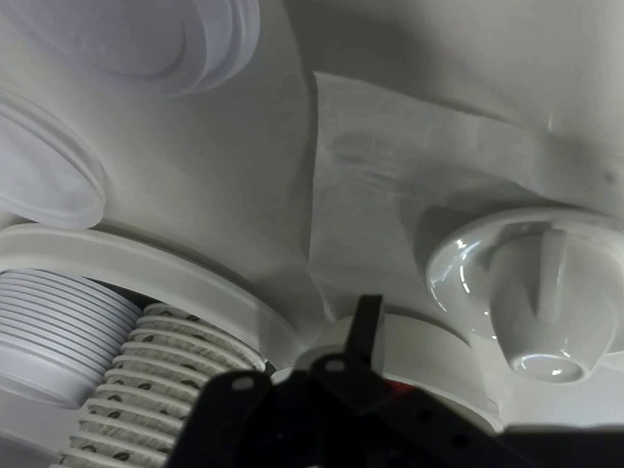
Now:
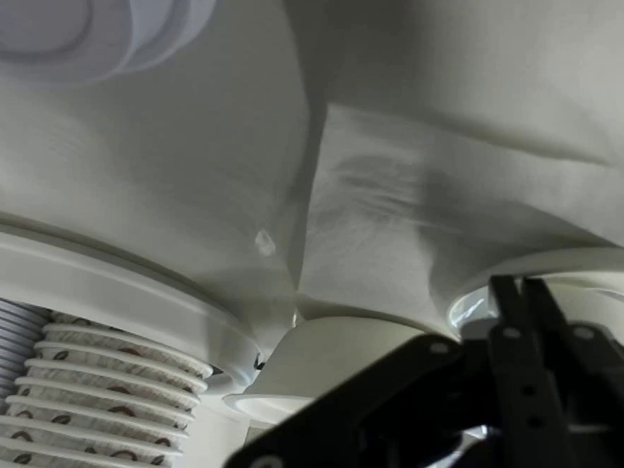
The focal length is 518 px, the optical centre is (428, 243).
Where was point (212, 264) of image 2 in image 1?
[263, 260]
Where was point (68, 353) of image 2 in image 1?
[153, 337]
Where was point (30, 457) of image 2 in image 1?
[119, 413]
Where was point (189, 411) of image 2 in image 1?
hidden
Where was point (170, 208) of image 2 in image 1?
[231, 206]
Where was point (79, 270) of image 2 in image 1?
[166, 266]
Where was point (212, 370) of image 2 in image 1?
[262, 362]
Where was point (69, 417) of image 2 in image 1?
[150, 385]
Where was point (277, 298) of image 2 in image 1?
[315, 295]
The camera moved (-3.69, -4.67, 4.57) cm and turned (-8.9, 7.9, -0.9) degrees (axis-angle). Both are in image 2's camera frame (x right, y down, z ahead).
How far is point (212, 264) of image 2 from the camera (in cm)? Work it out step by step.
Same point in image 1: (263, 260)
Lens distortion: small
Corrected for the turn = (263, 260) rotated by (8.9, -7.9, 0.9) degrees = (179, 174)
Shift in y = 174 - 264 = -90 px
Pixels from centre = 174 - 243 = -69 px
Depth = (focal length · move down - pixels from centre · move ahead) / shift = (518 · (-4.67) - (-69) · 4.57) / (-90) = (-2419.06 - (-315.33)) / (-90) = -2103.73 / (-90) = 23.4 cm
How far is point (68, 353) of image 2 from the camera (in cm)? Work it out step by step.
Same point in image 1: (153, 337)
Lens distortion: small
Corrected for the turn = (153, 337) rotated by (8.9, -7.9, 0.9) degrees = (58, 255)
Shift in y = 255 - 353 = -98 px
Pixels from centre = 255 - 243 = 12 px
Depth = (focal length · move down - pixels from centre · move ahead) / shift = (518 · (-4.67) - 12 · 4.57) / (-98) = (-2419.06 - 54.84) / (-98) = -2473.9 / (-98) = 25.2 cm
